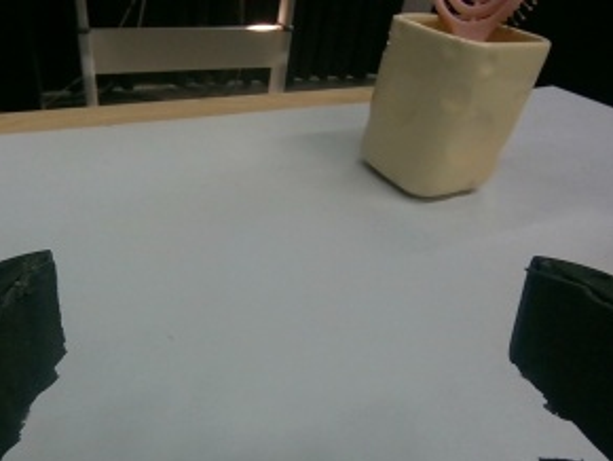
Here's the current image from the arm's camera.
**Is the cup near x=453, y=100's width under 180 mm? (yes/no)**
yes

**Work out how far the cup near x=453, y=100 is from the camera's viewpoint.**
Close to 287 mm.

